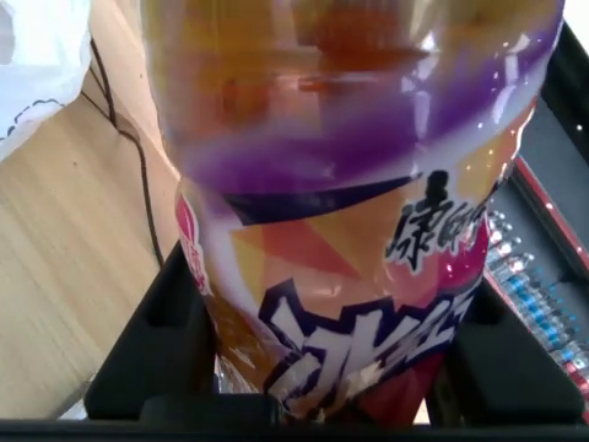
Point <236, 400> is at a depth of sixty-one millimetres.
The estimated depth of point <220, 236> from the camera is sixty-five millimetres.
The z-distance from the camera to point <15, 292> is two hundred eighteen millimetres.
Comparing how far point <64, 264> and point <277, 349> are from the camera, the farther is point <64, 264>.
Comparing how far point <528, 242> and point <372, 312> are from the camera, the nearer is point <372, 312>.
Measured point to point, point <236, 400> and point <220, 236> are twenty-six millimetres apart.
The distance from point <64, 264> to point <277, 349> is two hundred forty-two millimetres.
